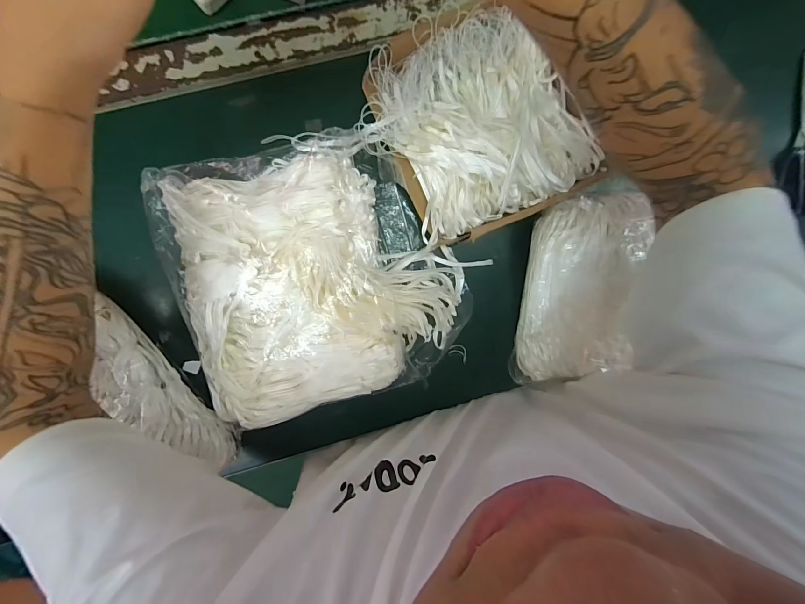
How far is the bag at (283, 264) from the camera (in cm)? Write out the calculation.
Edges: (198, 355), (462, 270)
Real size ≈ 27.7 cm
Size in the image = sqrt((462 - 198)^2 + (355 - 270)^2) = 277 px
Focal length ≈ 340 px
Depth = focal length * real size / size in the image = 340 * 27.7 / 277 = 34.0 cm
